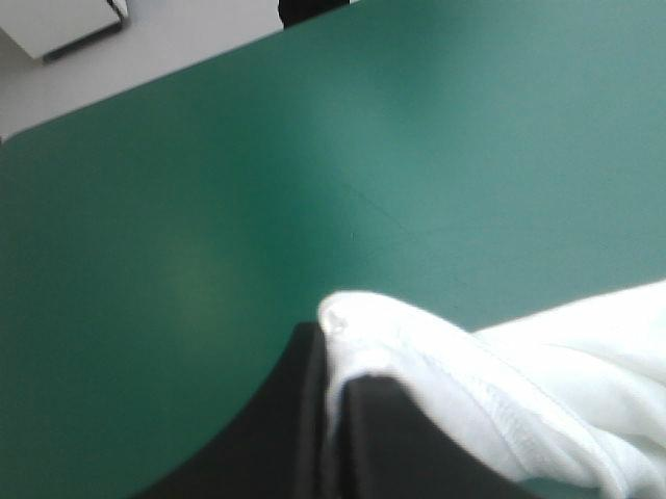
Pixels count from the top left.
Need to know how much deeper the surface at (195, 131) is than the surface at (71, 325). I need it in centimeters.
Answer:
8.1
Tell me the distance between the camera and the surface at (39, 378). I need it in centimeters.
Answer:
47.9
What depth would a depth sensor at the camera report for the surface at (487, 324) (centimeters)?
Answer:
39.7
Which of the surface at (639, 229) and the surface at (137, 165) is the camera farther from?
Answer:
surface at (137, 165)
depth from camera for the surface at (306, 408)
I need it in centimeters.
Answer:
8.1
What's the length of the vector from the surface at (137, 165) to the surface at (195, 131) (centimeters)?
Answer:
7.4
